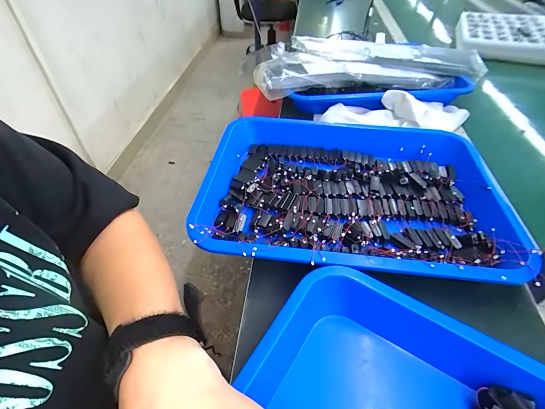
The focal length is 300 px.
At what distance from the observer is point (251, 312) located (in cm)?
30.9

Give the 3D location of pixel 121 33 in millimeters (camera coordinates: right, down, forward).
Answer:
(-733, -833, 1459)

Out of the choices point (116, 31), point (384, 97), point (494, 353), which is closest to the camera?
point (494, 353)

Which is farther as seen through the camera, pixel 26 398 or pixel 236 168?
pixel 236 168

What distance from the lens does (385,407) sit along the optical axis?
0.249m

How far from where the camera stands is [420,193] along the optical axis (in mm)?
402

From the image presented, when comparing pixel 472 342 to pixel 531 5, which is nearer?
pixel 472 342

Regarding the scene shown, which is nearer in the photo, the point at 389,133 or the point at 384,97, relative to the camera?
the point at 389,133

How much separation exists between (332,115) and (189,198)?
1033mm

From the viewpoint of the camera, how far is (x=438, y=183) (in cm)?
41.5

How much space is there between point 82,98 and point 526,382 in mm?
1607

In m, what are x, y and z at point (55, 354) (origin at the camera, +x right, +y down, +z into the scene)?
(-0.138, 0.095, 0.190)

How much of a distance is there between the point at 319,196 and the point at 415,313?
0.613ft

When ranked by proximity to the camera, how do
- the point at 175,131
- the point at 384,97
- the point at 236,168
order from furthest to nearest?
the point at 175,131 → the point at 384,97 → the point at 236,168

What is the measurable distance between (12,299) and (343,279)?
0.245 m

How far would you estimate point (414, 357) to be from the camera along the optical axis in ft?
0.898

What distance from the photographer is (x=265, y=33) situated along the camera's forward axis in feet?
7.159

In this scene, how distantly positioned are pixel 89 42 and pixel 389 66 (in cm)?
135.2

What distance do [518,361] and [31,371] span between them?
1.114 ft

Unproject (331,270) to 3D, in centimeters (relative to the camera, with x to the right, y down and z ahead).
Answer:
(5.7, 6.4, 29.0)

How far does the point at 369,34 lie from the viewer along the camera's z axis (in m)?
0.800

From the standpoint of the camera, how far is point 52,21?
1156mm

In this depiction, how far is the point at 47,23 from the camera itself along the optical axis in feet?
3.744
